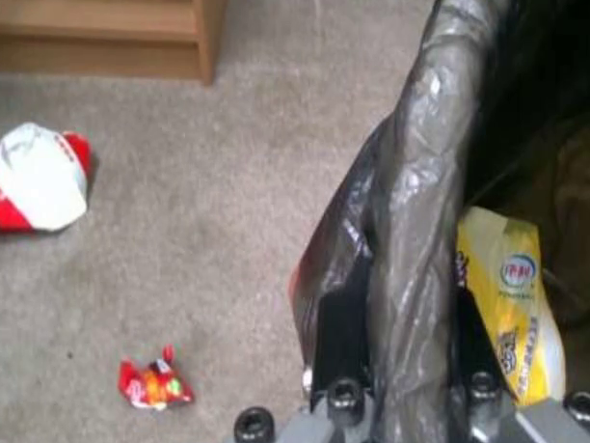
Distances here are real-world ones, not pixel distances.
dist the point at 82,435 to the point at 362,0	74.8 cm
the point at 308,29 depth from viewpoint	84.8 cm
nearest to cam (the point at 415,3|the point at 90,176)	The point at 90,176
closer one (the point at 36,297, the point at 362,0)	The point at 36,297
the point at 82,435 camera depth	41.7 cm
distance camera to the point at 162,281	51.5 cm
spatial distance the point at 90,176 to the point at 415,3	64.0 cm
